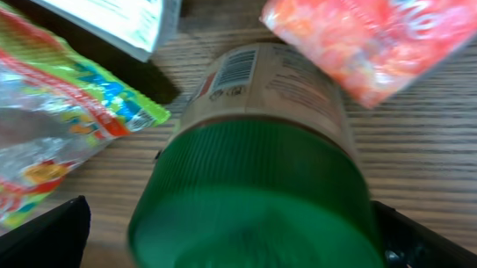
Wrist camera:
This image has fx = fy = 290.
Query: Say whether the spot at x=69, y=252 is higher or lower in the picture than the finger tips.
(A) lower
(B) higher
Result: A
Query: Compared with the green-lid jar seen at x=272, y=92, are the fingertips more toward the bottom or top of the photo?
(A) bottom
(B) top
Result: A
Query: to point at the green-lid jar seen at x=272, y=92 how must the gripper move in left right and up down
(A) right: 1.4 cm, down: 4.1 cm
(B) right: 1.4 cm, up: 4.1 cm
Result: B
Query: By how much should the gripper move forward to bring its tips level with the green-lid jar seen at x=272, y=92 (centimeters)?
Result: 0.6 cm
